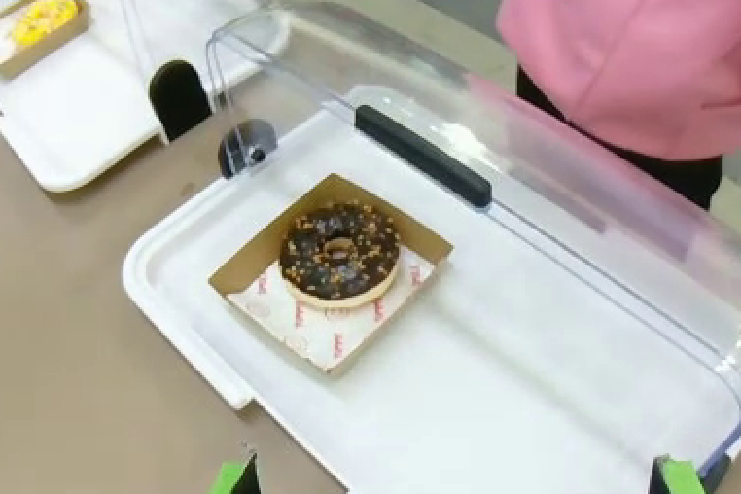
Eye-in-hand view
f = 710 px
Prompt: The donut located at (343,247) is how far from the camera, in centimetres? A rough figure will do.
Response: 54 centimetres

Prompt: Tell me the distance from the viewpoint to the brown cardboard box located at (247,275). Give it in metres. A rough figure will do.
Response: 0.54 metres

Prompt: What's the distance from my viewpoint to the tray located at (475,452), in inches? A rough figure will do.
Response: 18 inches

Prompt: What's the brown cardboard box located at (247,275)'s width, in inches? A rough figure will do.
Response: 5 inches

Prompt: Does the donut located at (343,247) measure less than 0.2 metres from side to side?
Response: yes

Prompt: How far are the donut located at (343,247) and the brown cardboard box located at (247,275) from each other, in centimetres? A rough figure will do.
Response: 8 centimetres

